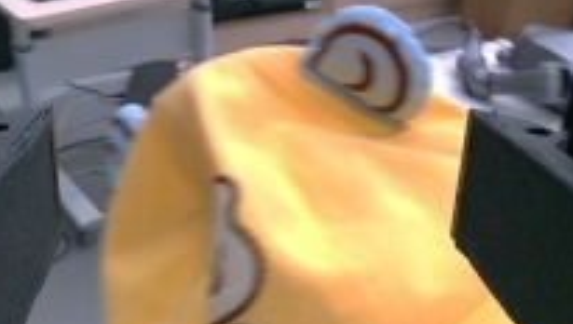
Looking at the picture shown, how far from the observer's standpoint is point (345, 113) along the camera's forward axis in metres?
0.21

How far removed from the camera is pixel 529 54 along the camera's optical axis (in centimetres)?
253.2

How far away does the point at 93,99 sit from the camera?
2.30 m

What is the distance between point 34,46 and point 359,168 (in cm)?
157.9

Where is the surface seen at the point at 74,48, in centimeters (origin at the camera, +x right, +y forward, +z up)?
(-61.2, 166.8, 32.5)

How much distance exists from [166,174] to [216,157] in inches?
1.71

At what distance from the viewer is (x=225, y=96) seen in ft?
0.65

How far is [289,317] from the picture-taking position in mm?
161

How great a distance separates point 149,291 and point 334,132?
84mm

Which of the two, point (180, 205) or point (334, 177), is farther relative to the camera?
point (180, 205)

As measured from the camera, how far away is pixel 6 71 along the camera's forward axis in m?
2.49

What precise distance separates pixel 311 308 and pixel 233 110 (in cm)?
6.9

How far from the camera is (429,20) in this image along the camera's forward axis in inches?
126.08

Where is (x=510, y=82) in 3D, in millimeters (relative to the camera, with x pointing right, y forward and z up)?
(813, 2364, 300)

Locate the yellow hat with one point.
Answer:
(334, 275)

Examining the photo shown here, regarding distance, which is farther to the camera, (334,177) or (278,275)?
(334,177)

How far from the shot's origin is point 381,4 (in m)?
3.00

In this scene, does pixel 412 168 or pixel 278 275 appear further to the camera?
pixel 412 168
